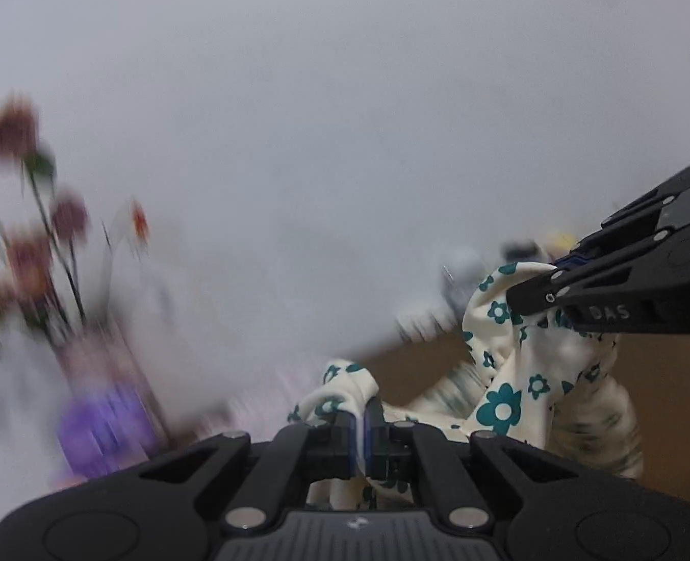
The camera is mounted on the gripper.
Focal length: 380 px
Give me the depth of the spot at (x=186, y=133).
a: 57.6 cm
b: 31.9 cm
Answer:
a
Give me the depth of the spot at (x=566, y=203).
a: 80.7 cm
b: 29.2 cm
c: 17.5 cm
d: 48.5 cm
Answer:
a
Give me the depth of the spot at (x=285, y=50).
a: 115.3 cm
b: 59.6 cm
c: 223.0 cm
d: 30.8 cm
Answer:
b
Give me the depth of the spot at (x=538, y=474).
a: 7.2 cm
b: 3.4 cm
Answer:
a
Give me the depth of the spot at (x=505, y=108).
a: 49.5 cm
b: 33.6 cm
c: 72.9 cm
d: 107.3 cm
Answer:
c
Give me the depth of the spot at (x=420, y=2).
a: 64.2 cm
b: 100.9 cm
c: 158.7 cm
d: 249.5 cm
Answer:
a
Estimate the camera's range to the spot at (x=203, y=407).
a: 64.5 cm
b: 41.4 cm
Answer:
a
